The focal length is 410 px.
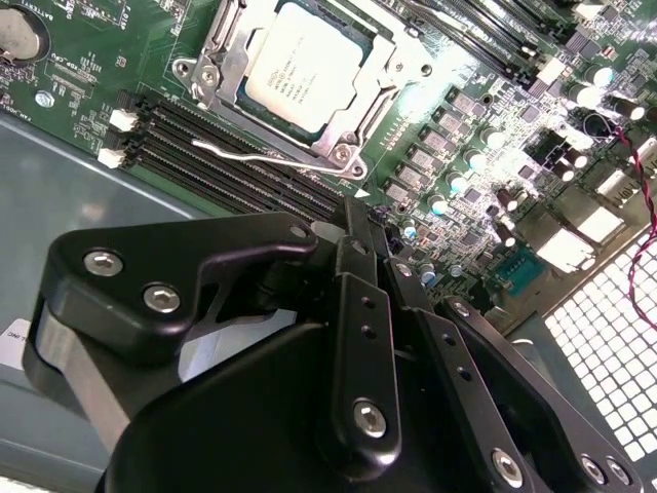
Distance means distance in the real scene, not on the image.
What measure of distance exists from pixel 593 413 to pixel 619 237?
81 mm

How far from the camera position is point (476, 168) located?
19.7cm

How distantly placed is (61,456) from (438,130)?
30.9cm

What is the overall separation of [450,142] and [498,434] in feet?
0.499

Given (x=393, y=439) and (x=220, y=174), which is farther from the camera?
(x=220, y=174)

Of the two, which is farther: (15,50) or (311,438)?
(15,50)

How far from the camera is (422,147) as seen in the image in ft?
0.648

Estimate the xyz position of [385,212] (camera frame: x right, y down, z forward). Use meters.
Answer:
(0.031, -0.017, 0.218)

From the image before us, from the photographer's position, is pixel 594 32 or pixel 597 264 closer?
pixel 594 32

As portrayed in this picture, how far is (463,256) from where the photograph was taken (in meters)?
0.232

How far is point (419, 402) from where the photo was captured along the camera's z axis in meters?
0.081

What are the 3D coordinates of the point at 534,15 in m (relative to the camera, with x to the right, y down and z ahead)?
(0.085, -0.094, 0.166)

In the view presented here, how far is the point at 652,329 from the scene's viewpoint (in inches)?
6.25

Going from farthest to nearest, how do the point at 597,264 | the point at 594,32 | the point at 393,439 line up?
1. the point at 597,264
2. the point at 594,32
3. the point at 393,439

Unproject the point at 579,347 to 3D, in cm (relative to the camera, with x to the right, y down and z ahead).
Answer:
(11.5, 4.7, 18.3)

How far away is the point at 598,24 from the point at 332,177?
132 mm

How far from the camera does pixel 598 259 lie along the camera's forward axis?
0.193 metres

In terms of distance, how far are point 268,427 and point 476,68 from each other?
175mm

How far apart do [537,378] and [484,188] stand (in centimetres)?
13.0

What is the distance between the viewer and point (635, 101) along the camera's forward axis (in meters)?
0.185

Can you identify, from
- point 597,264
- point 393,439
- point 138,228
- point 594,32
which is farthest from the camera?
point 597,264

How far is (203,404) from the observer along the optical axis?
6.1 centimetres

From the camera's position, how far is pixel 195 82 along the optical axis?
18.1 cm
